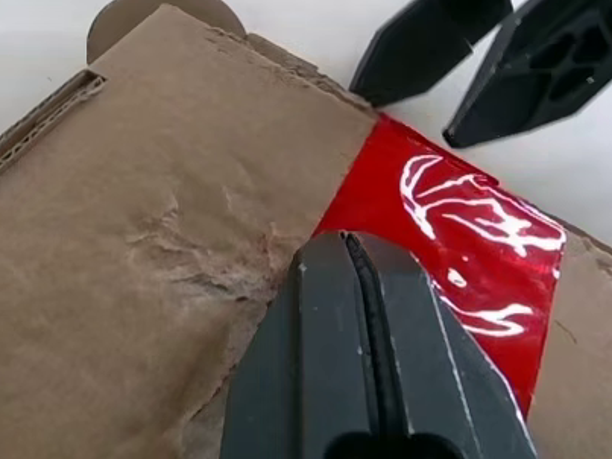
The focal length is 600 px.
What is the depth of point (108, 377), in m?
0.084
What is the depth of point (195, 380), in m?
0.087
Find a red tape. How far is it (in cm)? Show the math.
Pixel: (466, 240)
Edge pixels: (355, 159), (547, 325)
Size in pixels = sqrt((547 - 355)^2 + (325 - 159)^2) = 254 px
Actual size: about 4.9 cm
Distance = focal length * actual size / size in pixels = 600 * 4.9 / 254 = 11.6 cm
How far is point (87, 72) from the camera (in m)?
0.118
